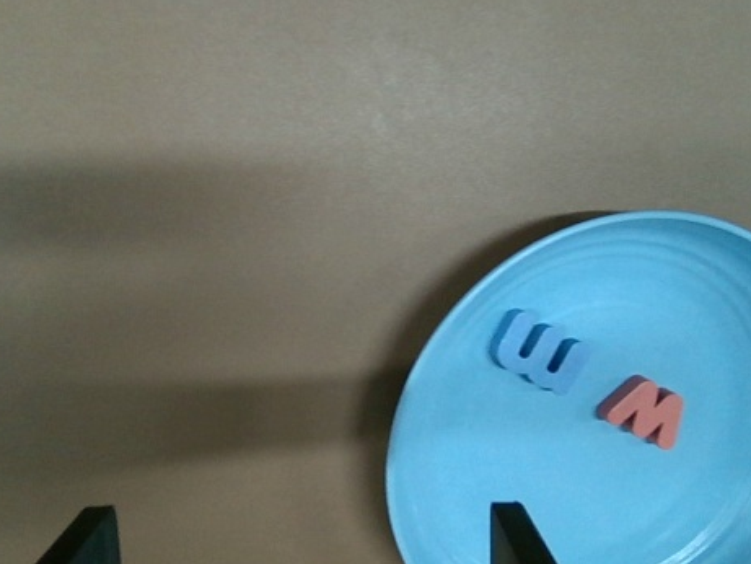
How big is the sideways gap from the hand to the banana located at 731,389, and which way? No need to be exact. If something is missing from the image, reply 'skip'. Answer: skip
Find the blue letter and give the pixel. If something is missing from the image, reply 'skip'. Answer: 541,352
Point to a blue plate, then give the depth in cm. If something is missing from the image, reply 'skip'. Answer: 733,540, 28 cm
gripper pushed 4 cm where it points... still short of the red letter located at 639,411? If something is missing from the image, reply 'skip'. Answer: Yes.
